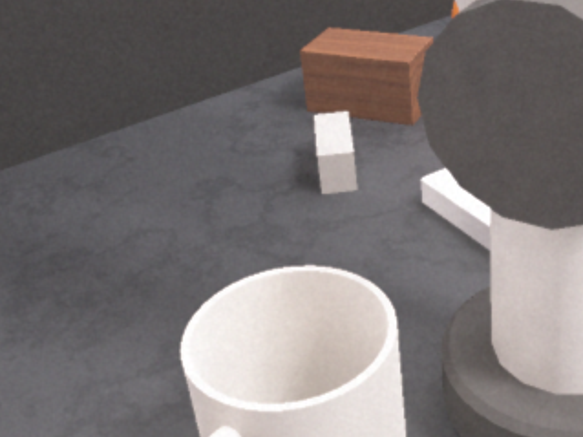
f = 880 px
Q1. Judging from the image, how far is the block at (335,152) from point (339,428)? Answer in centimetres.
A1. 30.2 cm

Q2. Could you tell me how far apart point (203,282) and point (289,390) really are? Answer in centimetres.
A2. 14.1 cm

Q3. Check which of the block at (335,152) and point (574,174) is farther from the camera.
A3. the block at (335,152)

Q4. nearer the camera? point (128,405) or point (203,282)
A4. point (128,405)

